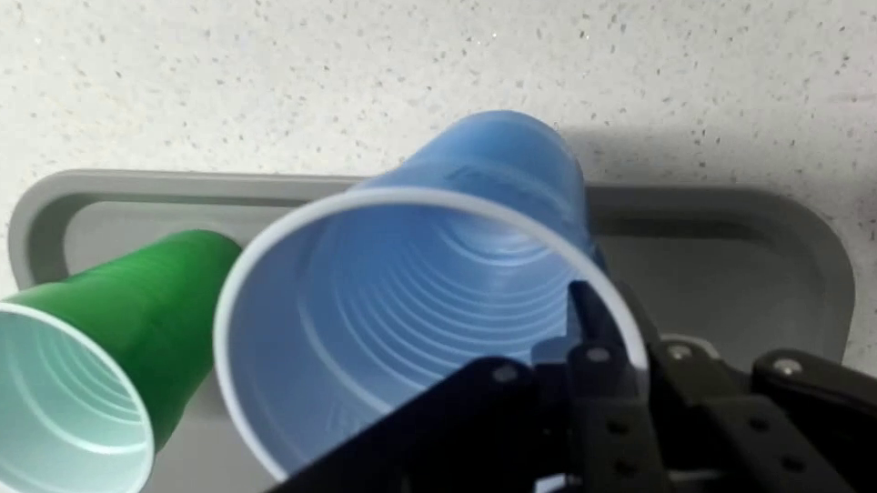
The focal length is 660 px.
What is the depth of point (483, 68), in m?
0.289
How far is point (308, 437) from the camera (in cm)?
16.5
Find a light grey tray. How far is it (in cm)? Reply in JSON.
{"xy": [726, 256], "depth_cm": 30.3}
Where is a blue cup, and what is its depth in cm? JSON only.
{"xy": [403, 278], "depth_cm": 21.4}
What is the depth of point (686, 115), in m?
0.283
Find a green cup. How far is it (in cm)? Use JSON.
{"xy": [67, 367], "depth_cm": 29.9}
